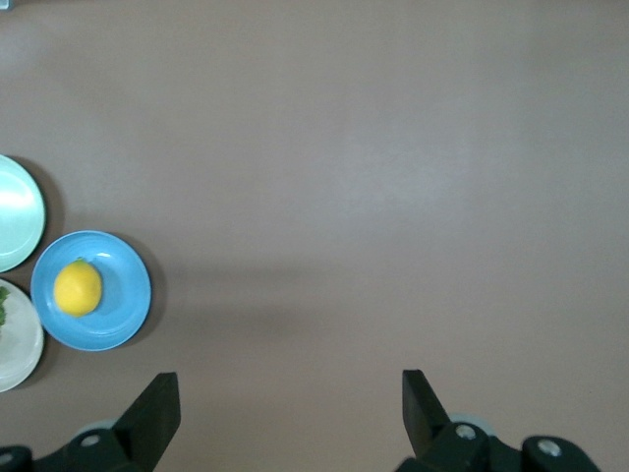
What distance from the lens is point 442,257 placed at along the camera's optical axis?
0.603 meters

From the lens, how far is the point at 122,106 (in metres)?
0.610

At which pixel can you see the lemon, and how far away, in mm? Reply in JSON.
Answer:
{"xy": [79, 289], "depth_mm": 581}

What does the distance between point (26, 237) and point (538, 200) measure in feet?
2.722

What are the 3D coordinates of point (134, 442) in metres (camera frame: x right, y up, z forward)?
(-0.055, -0.062, 0.113)

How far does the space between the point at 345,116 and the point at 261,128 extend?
133 millimetres

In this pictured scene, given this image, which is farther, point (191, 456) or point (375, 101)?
point (191, 456)

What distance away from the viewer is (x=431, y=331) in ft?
2.010

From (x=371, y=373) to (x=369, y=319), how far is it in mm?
91

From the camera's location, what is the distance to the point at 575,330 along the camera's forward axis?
60.1cm

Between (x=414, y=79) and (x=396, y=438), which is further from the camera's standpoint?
(x=396, y=438)

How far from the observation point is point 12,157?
24.59 inches

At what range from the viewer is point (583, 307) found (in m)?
0.598

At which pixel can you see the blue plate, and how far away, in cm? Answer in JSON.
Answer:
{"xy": [123, 295], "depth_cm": 62.7}

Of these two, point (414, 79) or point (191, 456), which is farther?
point (191, 456)

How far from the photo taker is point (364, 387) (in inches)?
24.61

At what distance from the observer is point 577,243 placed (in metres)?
0.591

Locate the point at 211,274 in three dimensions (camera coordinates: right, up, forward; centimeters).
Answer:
(-17.2, -6.1, 62.4)

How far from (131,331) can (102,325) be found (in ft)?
0.192
